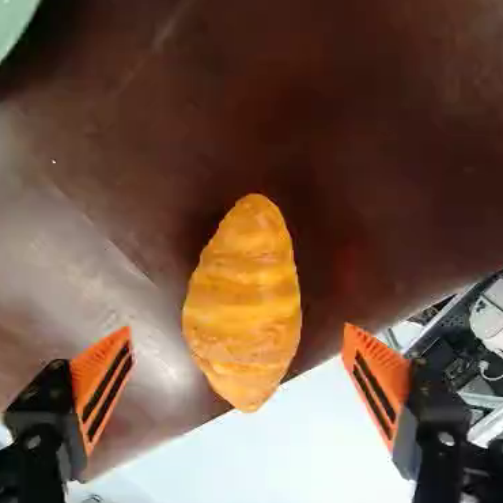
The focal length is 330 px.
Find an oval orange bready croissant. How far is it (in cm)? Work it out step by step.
Location: (241, 311)
Edges: (185, 303), (299, 303)
Size in pixels = 299 - 185 = 114 px
True size ≈ 6.2 cm
Depth = focal length × true size / size in pixels = 330 × 6.2 / 114 = 17.9 cm
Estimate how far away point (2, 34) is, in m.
0.149
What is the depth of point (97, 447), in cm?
29.1
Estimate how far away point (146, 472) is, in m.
1.563
